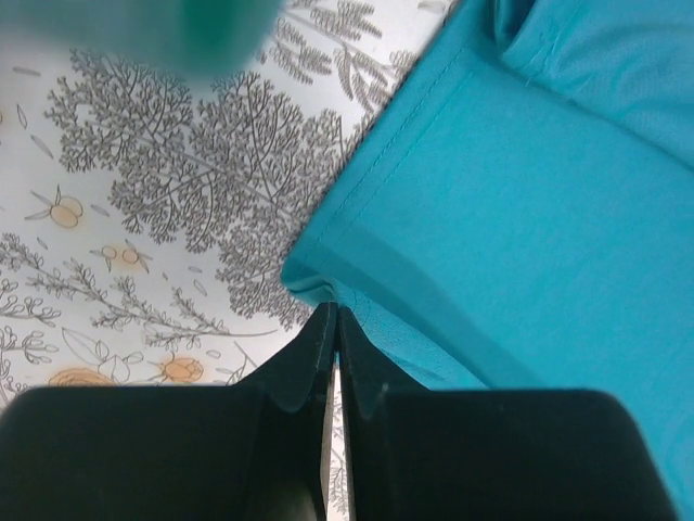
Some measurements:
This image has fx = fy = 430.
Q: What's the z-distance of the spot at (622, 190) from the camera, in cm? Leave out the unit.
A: 18.1
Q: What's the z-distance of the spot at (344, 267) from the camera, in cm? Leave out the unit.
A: 19.2
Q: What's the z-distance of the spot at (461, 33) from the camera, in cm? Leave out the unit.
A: 15.0
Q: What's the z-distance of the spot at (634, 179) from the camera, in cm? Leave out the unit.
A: 17.9
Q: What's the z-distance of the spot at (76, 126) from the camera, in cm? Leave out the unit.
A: 16.1
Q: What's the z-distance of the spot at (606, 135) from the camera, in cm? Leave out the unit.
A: 16.9
